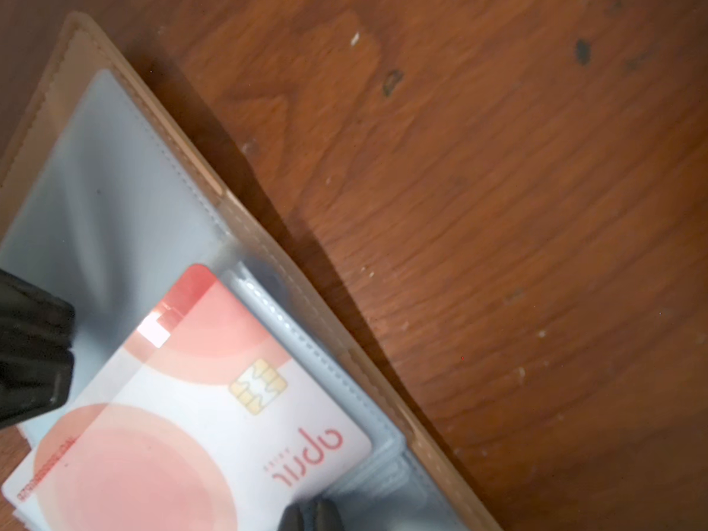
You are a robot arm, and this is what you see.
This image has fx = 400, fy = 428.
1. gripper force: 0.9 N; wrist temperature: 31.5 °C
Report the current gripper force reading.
The gripper force is 0.9 N.
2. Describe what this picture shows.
A white card with red and pink circles and a chip sits in a clear plastic sleeve of an open tan holder on a brown wooden surface, with dark gripper parts at the left and bottom edges.
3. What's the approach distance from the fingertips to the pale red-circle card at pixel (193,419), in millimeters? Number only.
16
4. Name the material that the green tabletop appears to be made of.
The tabletop is brown rather than green, and it appears to be wood.
